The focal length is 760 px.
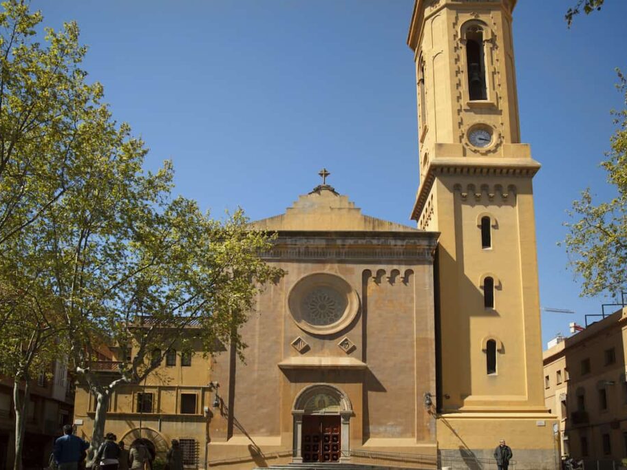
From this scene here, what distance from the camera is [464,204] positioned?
118 feet

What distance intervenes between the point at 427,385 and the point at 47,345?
15.8 m

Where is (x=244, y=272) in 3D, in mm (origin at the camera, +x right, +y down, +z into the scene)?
(-2556, 1406, 28356)

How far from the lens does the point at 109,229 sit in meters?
25.3

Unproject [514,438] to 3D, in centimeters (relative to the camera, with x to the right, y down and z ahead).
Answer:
(852, 864, 3239)

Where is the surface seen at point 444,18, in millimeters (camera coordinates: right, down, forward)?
(6714, -11072, 39009)

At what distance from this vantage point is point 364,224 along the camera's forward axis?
36.3 meters

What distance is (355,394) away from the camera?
33.2 meters

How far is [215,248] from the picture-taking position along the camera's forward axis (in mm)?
27339

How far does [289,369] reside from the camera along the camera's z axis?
1314 inches

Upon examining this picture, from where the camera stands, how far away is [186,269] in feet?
87.8

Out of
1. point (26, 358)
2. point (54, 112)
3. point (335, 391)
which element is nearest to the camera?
point (54, 112)

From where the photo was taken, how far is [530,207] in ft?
117

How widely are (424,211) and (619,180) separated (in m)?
18.1

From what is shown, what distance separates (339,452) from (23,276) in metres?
15.3

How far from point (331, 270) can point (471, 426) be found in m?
9.15

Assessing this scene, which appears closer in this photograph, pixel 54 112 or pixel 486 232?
pixel 54 112

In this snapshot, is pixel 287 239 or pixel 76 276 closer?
pixel 76 276

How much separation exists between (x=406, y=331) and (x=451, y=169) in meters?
8.00

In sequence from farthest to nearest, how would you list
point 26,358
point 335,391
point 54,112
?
point 335,391 → point 26,358 → point 54,112

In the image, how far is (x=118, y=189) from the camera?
24913mm

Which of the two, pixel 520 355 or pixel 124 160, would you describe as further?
pixel 520 355

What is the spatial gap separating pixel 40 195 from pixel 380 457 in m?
17.5
